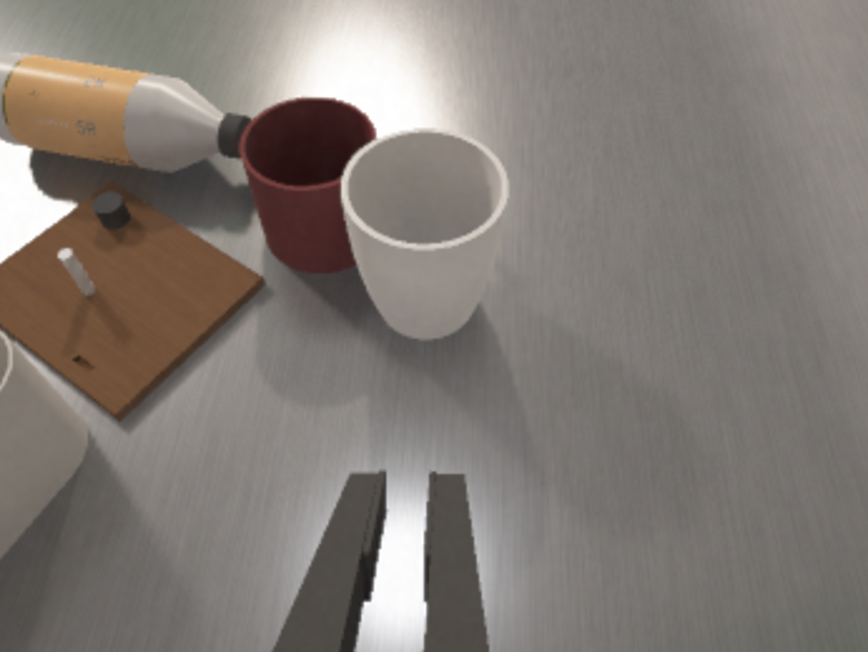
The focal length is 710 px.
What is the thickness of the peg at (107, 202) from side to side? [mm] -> 19
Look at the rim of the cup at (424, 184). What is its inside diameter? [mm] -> 80
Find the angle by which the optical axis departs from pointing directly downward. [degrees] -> 33
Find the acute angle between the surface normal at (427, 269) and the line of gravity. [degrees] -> 88
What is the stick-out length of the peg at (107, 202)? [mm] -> 16
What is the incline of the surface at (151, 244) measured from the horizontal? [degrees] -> 0
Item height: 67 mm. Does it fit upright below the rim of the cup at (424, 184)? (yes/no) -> yes
